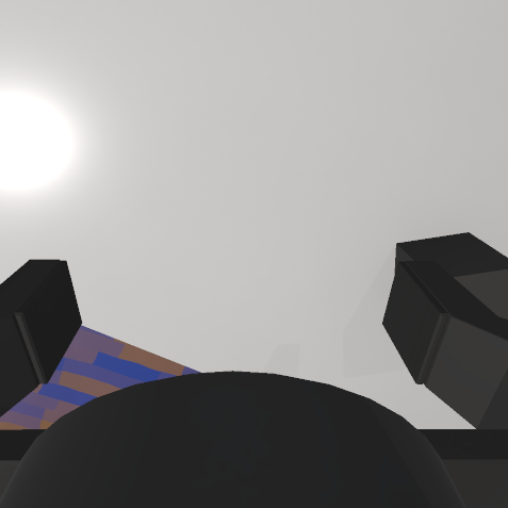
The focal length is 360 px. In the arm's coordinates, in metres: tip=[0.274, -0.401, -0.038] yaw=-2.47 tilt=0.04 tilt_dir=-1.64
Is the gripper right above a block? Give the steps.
Block: pixel (470, 267)
Spot straight below the gripper: (230, 235)
Error right in the image: about 0.086 m
Error up in the image: about -0.002 m
Image right, in the arm's axes = (cos(yaw), sin(yaw)) = (cos(-2.47), sin(-2.47)) = (-0.783, -0.622)
Image up, in the arm's axes = (-sin(yaw), cos(yaw)) = (0.622, -0.783)
Move = error right * image right + error up * image up = 0.086 * (-0.783, -0.622) + (-0.002) * (0.622, -0.783) = (-0.069, -0.052) m
Goal = tip + move = (0.274, -0.401) + (-0.069, -0.052) = (0.205, -0.453) m
Distance to move = sqrt((-0.069)^2 + (-0.052)^2) = 0.086 m
Lined up (within 0.02 m)? 0.086 >= 0.02, so no
